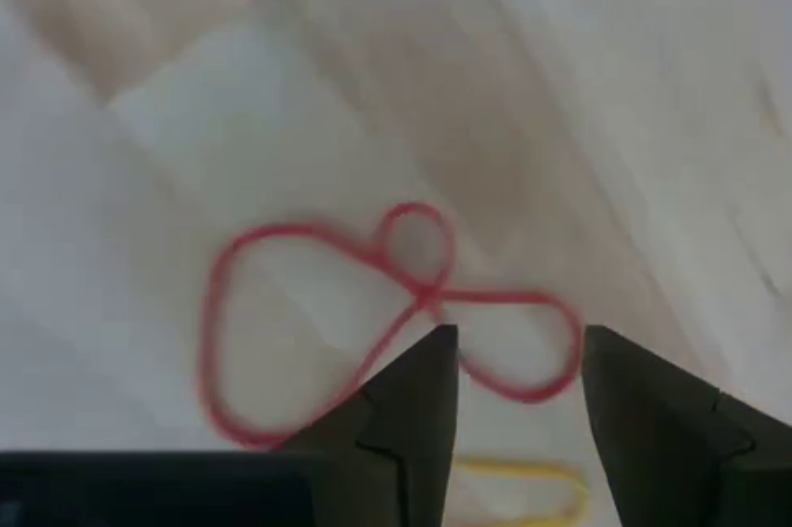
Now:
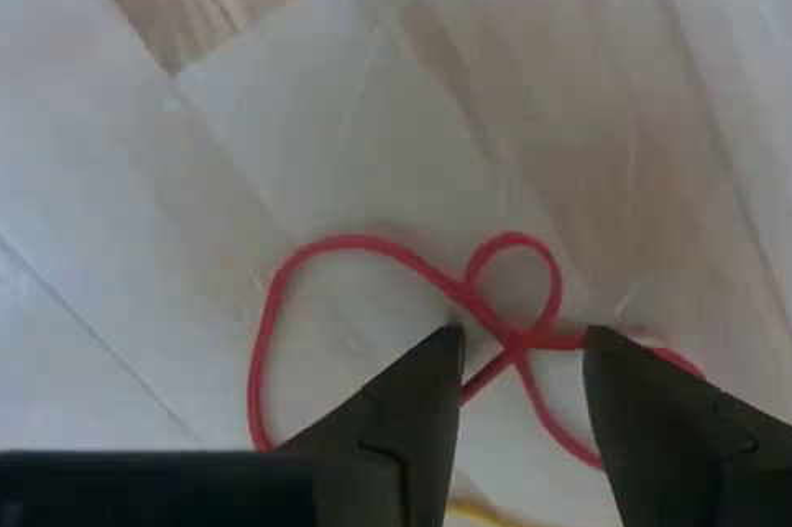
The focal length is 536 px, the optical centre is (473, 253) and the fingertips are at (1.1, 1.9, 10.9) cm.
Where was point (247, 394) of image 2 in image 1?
[197, 376]
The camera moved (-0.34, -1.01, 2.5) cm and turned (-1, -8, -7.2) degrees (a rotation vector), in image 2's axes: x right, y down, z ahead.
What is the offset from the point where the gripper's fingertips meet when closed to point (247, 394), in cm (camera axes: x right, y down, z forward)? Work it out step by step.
Match in image 1: (197, 376)
Lens distortion: small
Without the rotation = (197, 376) rotated by (1, 8, 7.2) degrees = (275, 330)
Shift in y = 330 - 394 = -64 px
Pixels from centre = 330 - 253 = 77 px
Depth = (focal length * move down - pixels from centre * move ahead) / shift = (536 * (-1.01) - 77 * 2.5) / (-64) = (-541.36 - 192.5) / (-64) = -733.86 / (-64) = 11.5 cm
Right of the camera = (x - centre x) * depth / focal length = (247 - 473) * 11.5 / 536 = -4.8 cm
Down from the camera = (y - centre y) * depth / focal length = (394 - 253) * 11.5 / 536 = 3.0 cm
From the fingertips = (right, down, depth) - fingertips = (-4.8, 3.0, 11.5) - (1.1, 1.9, 10.9) = (-5.9, 1.1, 0.6) cm
Would closing now pinch that exact spot? no
